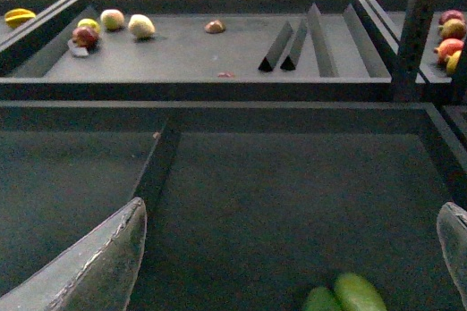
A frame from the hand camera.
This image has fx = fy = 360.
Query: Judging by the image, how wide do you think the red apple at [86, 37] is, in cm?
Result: roughly 8.3 cm
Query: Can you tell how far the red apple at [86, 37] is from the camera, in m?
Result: Its depth is about 1.260 m.
